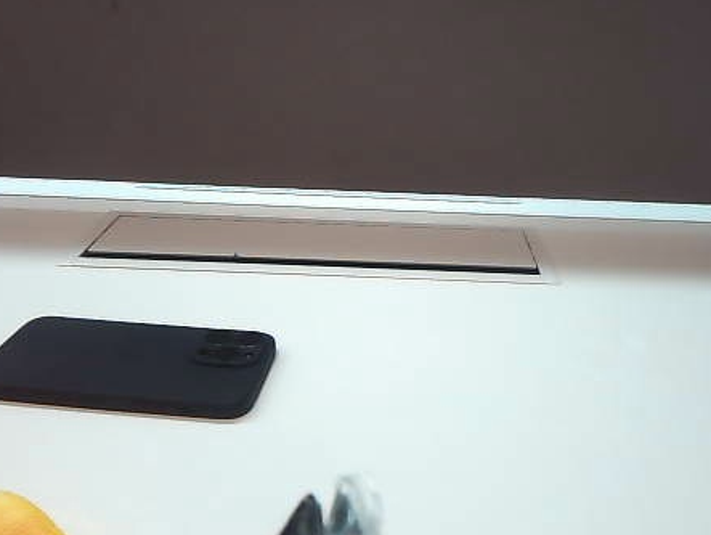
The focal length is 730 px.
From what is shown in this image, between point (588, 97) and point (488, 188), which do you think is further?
point (488, 188)

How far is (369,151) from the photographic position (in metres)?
0.685

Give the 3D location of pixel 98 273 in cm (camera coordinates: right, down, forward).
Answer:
(-19.7, 0.4, 57.8)

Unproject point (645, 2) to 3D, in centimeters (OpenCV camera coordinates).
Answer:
(25.2, -23.0, 61.2)

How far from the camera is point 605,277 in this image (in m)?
0.591

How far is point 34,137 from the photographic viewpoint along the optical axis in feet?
2.266

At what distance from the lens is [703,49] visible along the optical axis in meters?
0.627

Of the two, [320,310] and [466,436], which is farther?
[320,310]

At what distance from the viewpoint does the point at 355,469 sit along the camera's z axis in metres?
0.379

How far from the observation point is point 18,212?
691mm

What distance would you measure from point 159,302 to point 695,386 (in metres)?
0.366

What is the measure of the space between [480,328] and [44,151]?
1.468 feet

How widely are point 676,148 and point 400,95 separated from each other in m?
0.266

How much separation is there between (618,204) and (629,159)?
5.4 cm

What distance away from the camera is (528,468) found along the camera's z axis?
0.381m

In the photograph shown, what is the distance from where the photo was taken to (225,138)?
685mm

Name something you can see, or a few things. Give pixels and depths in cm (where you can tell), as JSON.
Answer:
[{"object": "black phone", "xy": [124, 365], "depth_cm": 44.7}, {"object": "cable hatch", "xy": [310, 245]}]

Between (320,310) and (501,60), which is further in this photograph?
(501,60)
